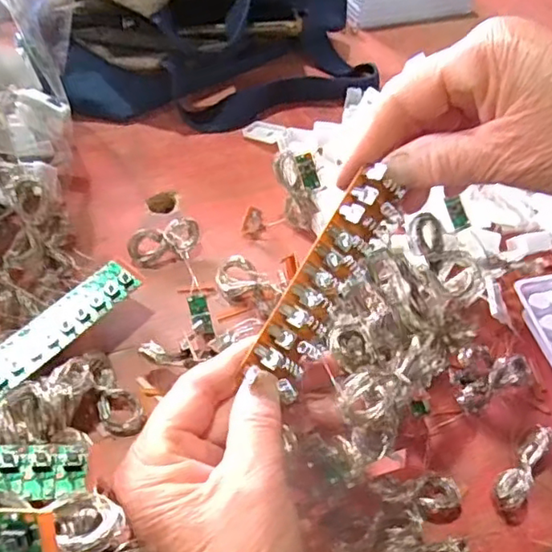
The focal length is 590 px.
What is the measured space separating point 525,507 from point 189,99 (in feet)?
1.253

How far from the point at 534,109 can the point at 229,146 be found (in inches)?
10.44

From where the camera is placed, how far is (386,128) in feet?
0.841

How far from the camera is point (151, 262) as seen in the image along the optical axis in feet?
1.225

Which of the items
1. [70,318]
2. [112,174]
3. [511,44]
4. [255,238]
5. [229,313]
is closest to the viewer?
[511,44]

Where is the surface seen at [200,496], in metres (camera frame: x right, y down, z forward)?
(-0.026, 0.077, 0.204)

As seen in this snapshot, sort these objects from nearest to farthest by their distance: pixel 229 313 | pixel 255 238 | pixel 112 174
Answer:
pixel 229 313
pixel 255 238
pixel 112 174

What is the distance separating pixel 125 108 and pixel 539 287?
0.317 m

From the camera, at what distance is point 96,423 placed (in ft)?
0.989

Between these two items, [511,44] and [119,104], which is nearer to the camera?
[511,44]

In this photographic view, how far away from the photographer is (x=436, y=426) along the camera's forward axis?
305mm

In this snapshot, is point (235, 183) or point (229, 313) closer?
point (229, 313)

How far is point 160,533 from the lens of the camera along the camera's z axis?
0.199 metres

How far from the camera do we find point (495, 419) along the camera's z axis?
0.306m

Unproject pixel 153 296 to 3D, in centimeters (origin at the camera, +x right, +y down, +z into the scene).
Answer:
(-7.1, 1.4, 35.9)

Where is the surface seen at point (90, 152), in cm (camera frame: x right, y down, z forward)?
(-12.6, -8.3, 44.3)

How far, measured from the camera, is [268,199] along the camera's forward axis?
414mm

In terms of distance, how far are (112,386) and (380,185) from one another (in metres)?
0.170

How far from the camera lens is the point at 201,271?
0.373m

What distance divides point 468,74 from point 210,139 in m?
0.256

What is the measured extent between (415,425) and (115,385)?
0.524ft

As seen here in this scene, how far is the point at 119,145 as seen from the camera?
1.474ft

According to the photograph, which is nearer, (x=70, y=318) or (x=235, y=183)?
(x=70, y=318)
